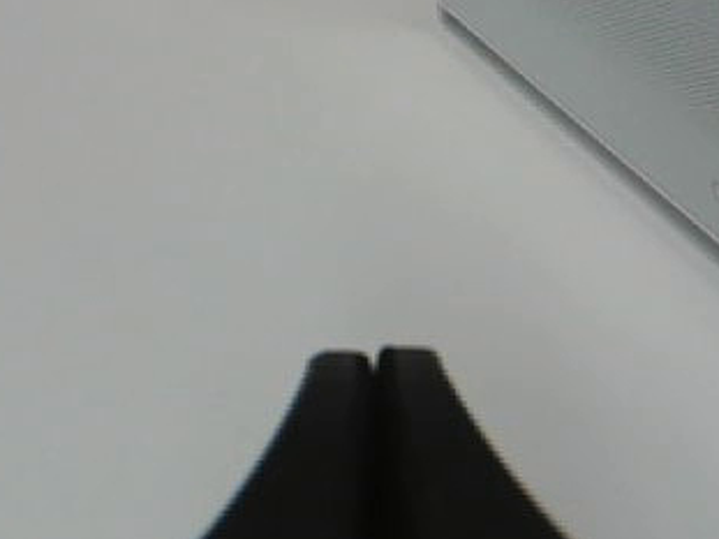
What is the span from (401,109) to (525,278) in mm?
93

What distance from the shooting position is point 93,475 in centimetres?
36.6

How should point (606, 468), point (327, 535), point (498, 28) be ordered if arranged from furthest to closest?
point (498, 28) → point (606, 468) → point (327, 535)

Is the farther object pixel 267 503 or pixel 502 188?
pixel 502 188

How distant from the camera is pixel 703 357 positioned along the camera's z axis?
376 mm

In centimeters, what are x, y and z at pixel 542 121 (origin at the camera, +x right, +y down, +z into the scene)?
(7.1, -5.7, 44.0)

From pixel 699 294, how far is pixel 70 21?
11.28 inches

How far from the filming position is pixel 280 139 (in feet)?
1.452

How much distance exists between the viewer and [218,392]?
0.380 meters

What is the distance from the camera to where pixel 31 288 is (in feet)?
1.343

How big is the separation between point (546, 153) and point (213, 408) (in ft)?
0.513

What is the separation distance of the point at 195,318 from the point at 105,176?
3.04 inches

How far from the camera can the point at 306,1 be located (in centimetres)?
48.9

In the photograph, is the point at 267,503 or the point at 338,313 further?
the point at 338,313

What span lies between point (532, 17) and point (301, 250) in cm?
12.5

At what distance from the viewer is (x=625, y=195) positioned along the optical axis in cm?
41.6

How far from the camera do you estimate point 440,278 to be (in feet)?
1.314

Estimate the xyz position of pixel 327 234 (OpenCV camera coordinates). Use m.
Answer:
(-0.012, -0.013, 0.414)

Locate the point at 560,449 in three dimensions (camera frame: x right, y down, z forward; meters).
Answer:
(0.062, 0.055, 0.361)

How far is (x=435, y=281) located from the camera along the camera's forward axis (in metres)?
0.400

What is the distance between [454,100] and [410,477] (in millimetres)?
366

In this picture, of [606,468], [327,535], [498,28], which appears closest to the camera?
[327,535]

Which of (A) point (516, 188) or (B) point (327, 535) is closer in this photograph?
(B) point (327, 535)
